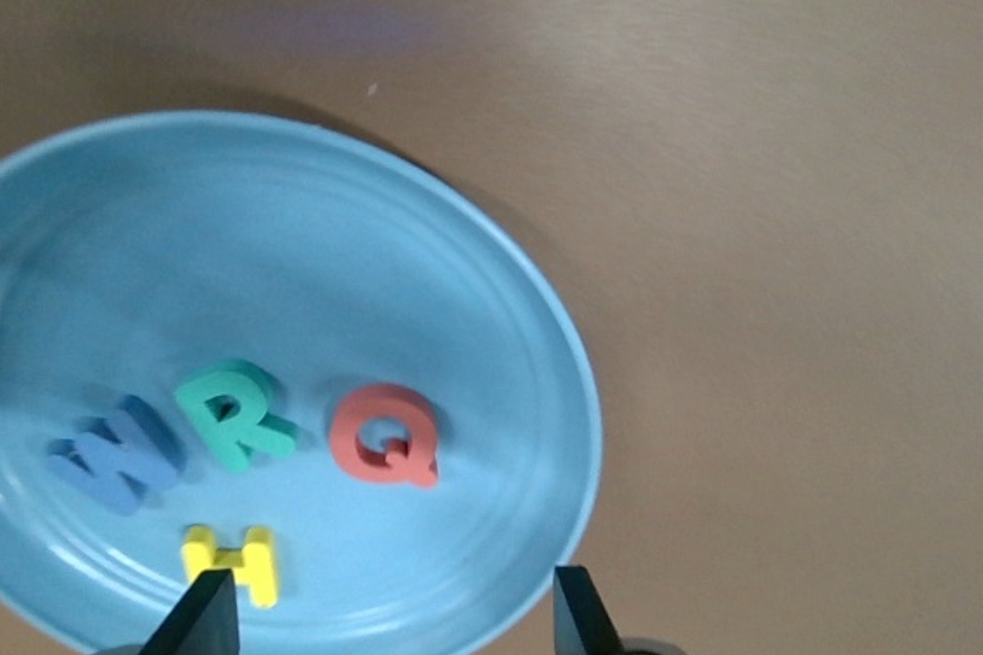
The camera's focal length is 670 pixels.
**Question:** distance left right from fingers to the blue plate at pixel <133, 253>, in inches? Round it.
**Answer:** 3 inches to the left

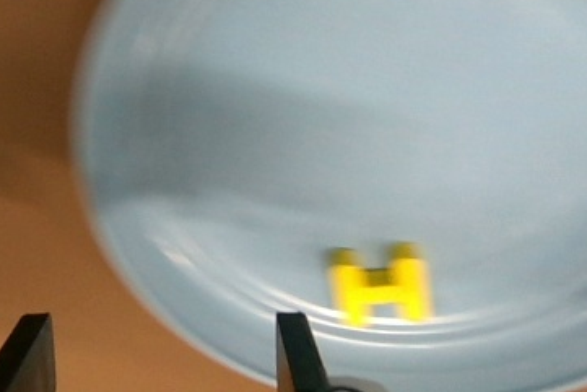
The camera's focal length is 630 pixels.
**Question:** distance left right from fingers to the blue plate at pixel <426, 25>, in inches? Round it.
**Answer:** 3 inches to the right

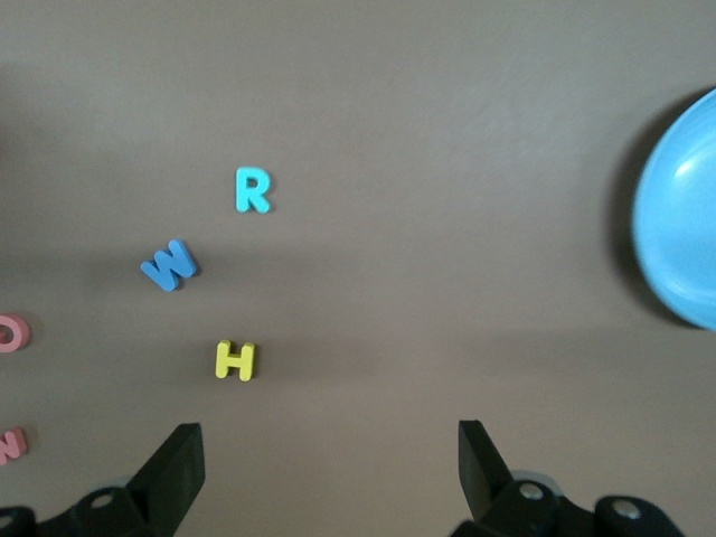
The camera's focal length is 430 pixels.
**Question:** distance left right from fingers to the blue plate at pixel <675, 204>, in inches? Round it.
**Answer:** 10 inches to the right

